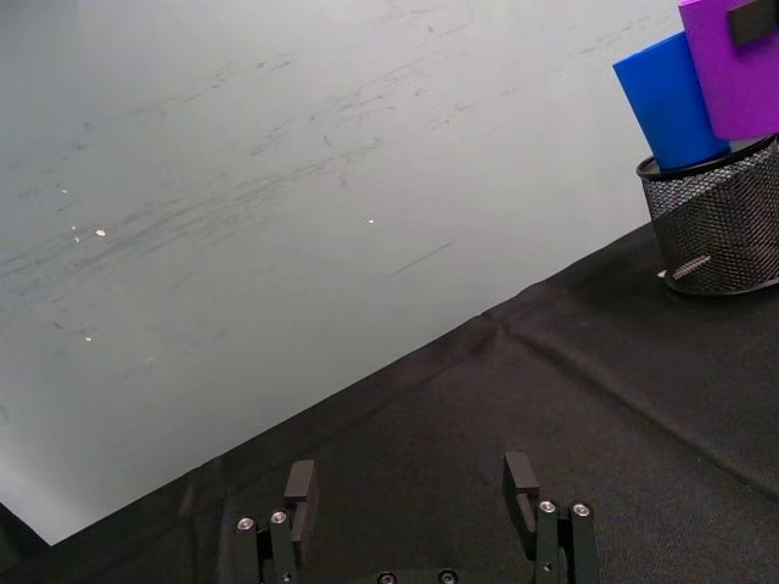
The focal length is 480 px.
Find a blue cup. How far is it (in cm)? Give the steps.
Position in the image: (671, 100)
Opposite edges: (647, 47), (694, 164)
Size in the image = sqrt((694 - 647)^2 + (164 - 47)^2) = 126 px
Physical size: about 8.2 cm
Depth = focal length * physical size / size in the image = 480 * 8.2 / 126 = 31.2 cm
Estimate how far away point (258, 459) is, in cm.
38.0
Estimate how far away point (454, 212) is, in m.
0.733
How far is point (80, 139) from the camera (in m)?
0.543
